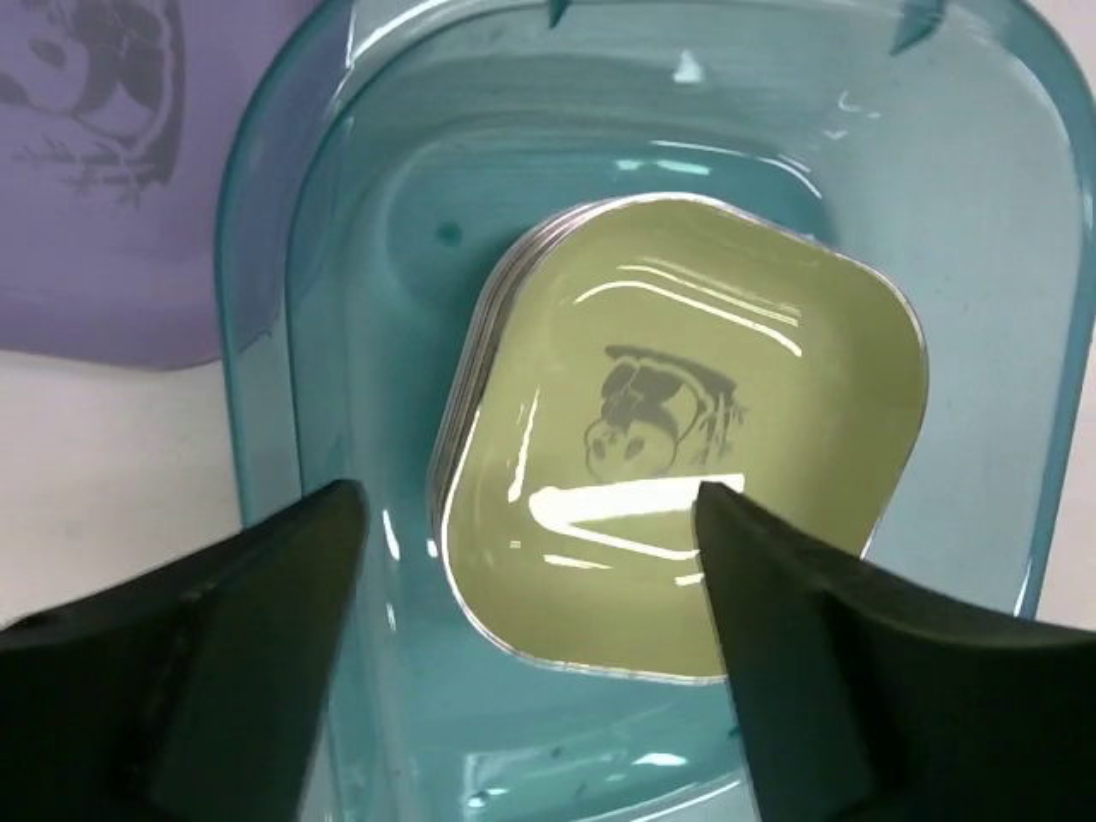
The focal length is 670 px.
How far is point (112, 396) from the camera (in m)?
0.21
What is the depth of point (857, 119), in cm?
25.8
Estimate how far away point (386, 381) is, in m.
0.23
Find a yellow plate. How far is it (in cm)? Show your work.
Pixel: (687, 343)
Opposite edges: (576, 665), (764, 224)
Apparent span = sqrt((764 - 576)^2 + (665 - 224)^2) = 479 px
Actual span: about 14.1 cm
Depth = focal length * actual span / apparent span = 670 * 14.1 / 479 = 19.7 cm
